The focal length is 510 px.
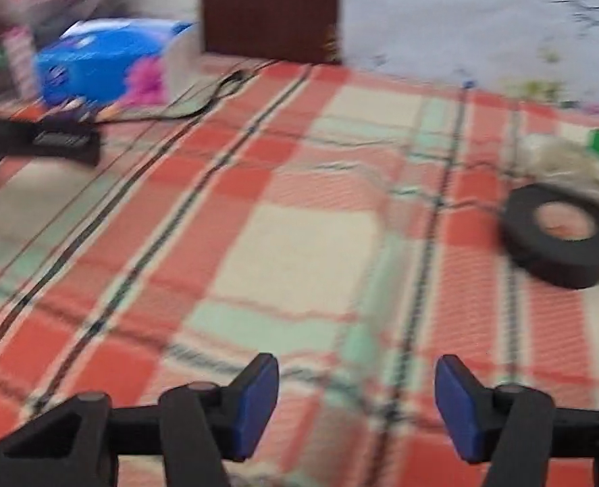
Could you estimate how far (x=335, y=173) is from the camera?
12.75 inches

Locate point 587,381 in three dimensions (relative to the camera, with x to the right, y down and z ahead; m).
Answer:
(0.131, 0.064, 0.199)

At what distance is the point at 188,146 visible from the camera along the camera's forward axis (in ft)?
1.18

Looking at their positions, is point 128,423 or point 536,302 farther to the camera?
point 536,302

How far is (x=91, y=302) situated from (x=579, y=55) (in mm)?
468

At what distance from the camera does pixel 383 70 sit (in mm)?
502

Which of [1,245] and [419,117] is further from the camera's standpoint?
[419,117]

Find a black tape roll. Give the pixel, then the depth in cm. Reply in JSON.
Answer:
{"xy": [562, 236], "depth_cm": 25.9}

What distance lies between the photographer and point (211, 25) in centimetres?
53.5

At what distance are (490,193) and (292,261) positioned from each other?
0.14 m

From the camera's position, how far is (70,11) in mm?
467

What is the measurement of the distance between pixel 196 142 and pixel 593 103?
387 millimetres

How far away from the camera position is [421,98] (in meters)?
0.43

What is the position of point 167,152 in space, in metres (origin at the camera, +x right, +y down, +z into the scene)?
(-0.096, -0.066, 0.354)

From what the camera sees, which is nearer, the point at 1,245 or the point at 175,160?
the point at 1,245

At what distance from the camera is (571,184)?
0.27m

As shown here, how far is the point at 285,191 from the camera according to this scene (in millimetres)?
311

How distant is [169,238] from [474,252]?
6.80 inches
